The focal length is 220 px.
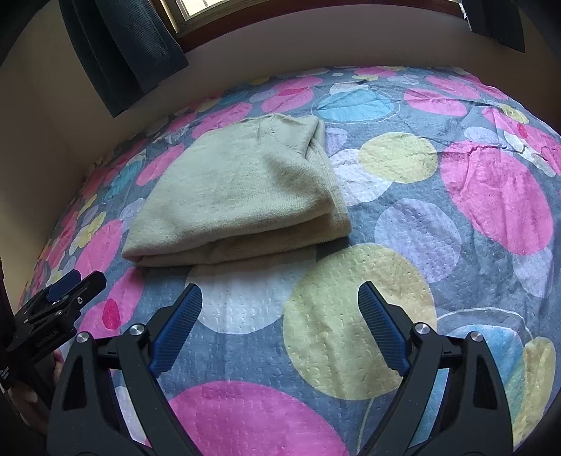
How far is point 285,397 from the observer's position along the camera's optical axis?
0.10 meters

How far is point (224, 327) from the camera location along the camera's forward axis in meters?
0.14

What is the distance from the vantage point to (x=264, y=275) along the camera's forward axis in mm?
162

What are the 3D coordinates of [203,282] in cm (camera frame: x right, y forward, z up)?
(-6.7, 17.3, -4.8)

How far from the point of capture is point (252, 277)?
164 mm

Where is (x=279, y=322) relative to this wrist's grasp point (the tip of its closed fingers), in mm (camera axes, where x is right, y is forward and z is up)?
(-2, 3, -26)

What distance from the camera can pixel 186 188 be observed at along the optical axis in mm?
220

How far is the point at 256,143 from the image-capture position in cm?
25.7

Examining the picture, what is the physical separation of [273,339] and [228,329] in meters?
0.04

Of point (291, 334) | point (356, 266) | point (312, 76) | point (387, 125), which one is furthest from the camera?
point (312, 76)

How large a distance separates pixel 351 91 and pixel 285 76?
26.9 cm

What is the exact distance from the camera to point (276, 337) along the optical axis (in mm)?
126

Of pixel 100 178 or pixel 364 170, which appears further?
pixel 100 178

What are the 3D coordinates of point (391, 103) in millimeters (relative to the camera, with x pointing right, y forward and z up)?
(193, 295, 216)

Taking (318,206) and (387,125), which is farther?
(387,125)

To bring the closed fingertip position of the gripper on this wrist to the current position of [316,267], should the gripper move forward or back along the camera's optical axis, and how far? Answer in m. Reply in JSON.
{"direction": "forward", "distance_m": 0.025}

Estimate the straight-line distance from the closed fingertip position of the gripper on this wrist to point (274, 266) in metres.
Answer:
0.04

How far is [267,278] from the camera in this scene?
0.16 meters

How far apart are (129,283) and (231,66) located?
662 millimetres

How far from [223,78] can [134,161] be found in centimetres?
38.3

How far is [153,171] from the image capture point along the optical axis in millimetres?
365

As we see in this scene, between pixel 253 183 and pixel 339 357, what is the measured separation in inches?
5.98

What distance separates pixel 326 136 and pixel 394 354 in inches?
10.49

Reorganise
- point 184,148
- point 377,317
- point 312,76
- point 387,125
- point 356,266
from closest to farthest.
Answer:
point 377,317
point 356,266
point 387,125
point 184,148
point 312,76

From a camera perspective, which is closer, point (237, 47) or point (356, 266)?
point (356, 266)

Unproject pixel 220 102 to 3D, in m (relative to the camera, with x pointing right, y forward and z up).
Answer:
(-0.168, 0.514, 0.348)

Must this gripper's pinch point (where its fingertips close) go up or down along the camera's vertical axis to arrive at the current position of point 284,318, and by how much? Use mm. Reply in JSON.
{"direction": "down", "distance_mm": 23}
